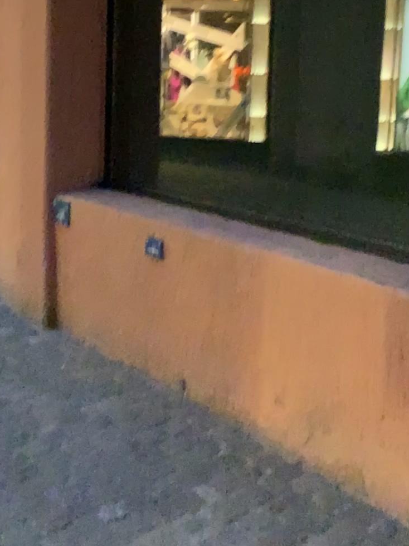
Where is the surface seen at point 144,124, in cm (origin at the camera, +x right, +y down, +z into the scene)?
(-27, -67, 398)

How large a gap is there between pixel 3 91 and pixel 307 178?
1941mm

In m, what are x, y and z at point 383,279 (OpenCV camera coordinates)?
(0.52, 0.02, 2.62)

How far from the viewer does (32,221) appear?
422 cm

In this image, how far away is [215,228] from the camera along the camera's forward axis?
3.21 meters

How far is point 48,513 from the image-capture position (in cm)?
260

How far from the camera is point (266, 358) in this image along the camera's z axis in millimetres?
3019

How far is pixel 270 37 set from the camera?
3.23 meters

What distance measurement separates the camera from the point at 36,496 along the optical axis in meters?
2.69

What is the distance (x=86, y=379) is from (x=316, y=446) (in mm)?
1112

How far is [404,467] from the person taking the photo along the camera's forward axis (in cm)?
259

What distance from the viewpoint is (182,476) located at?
2.82 meters

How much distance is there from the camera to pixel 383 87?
2842mm

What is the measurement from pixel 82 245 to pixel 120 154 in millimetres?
514

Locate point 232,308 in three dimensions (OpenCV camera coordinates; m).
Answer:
(0.10, 0.12, 3.14)
